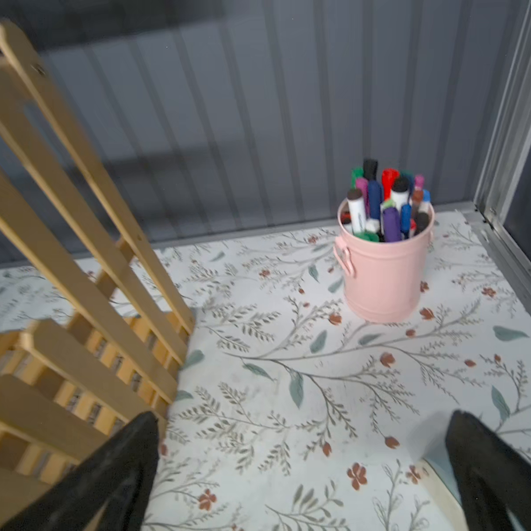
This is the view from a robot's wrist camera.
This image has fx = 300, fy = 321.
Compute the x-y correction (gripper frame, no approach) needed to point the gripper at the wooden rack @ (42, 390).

It's 16.6 cm left and 6.1 cm down.

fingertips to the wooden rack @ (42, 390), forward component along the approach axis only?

6.7 cm in the pointing direction.

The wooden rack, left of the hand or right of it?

Pretty sure it's left.

